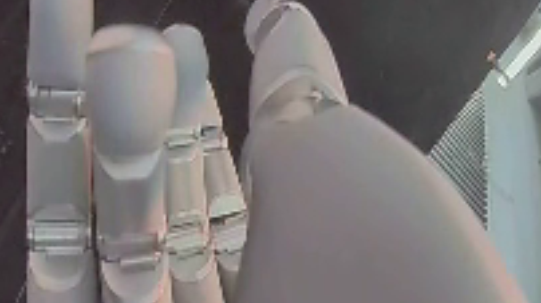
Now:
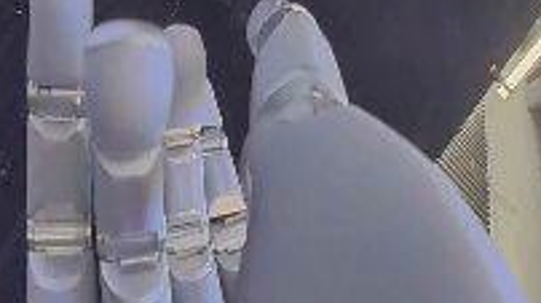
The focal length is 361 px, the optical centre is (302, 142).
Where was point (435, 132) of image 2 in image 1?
[432, 119]
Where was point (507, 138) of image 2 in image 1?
[506, 128]
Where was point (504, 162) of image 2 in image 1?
[503, 151]
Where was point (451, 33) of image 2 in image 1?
[449, 20]
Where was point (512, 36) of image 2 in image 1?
[511, 24]
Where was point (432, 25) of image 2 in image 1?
[430, 11]
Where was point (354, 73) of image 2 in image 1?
[352, 58]
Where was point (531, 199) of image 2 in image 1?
[529, 189]
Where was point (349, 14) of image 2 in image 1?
out of view
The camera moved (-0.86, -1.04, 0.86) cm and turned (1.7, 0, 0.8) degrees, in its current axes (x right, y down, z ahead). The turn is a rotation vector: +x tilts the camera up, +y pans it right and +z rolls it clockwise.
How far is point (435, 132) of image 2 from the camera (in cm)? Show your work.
Match in image 1: (432, 119)
Lens distortion: too large to triangulate
Depth ≈ 126.1 cm
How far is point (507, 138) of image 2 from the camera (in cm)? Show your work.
Match in image 1: (506, 128)
Lens distortion: too large to triangulate
Depth ≈ 222.9 cm
